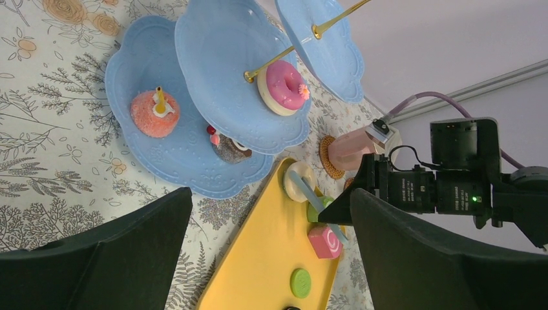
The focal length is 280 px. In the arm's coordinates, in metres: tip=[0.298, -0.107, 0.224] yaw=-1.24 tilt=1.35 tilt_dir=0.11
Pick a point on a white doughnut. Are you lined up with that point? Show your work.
White doughnut: pixel (299, 167)
Spot straight below the gripper: (129, 230)
Offset right in the picture ≈ 0.248 m
Offset up in the picture ≈ 0.130 m
Picture right, in the arm's axes = (cos(yaw), sin(yaw)) = (cos(-1.24), sin(-1.24)) = (0.325, -0.946)
Picture up, in the arm's axes = (-sin(yaw), cos(yaw)) = (0.946, 0.325)
Move = offset right * picture right + offset up * picture up = 0.248 * (0.325, -0.946) + 0.130 * (0.946, 0.325) = (0.204, -0.192) m
Goal = tip + move = (0.298, -0.107) + (0.204, -0.192) = (0.502, -0.299) m
Length of the move = sqrt(0.204^2 + (-0.192)^2) = 0.280 m
Lined up (within 0.02 m)? 0.280 >= 0.02, so no
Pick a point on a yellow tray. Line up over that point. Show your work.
Yellow tray: pixel (271, 250)
Spot straight below the gripper: (129, 230)
Offset right in the picture ≈ 0.209 m
Offset up in the picture ≈ -0.008 m
Picture right, in the arm's axes = (cos(yaw), sin(yaw)) = (cos(-1.24), sin(-1.24)) = (0.325, -0.946)
Picture up, in the arm's axes = (-sin(yaw), cos(yaw)) = (0.946, 0.325)
Move = offset right * picture right + offset up * picture up = 0.209 * (0.325, -0.946) + (-0.008) * (0.946, 0.325) = (0.060, -0.200) m
Goal = tip + move = (0.298, -0.107) + (0.060, -0.200) = (0.358, -0.307) m
Length of the move = sqrt(0.060^2 + (-0.200)^2) = 0.209 m
Lined up already (within 0.02 m)? 0.209 >= 0.02, so no
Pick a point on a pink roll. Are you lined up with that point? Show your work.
Pink roll: pixel (324, 241)
Spot straight below the gripper: (129, 230)
Offset right in the picture ≈ 0.309 m
Offset up in the picture ≈ 0.009 m (measured parallel to the ground, though from here the point appears below the landing spot)
Picture right, in the arm's axes = (cos(yaw), sin(yaw)) = (cos(-1.24), sin(-1.24)) = (0.325, -0.946)
Picture up, in the arm's axes = (-sin(yaw), cos(yaw)) = (0.946, 0.325)
Move = offset right * picture right + offset up * picture up = 0.309 * (0.325, -0.946) + 0.009 * (0.946, 0.325) = (0.109, -0.289) m
Goal = tip + move = (0.298, -0.107) + (0.109, -0.289) = (0.407, -0.396) m
Length of the move = sqrt(0.109^2 + (-0.289)^2) = 0.309 m
Lined up (within 0.02 m)? 0.309 >= 0.02, so no
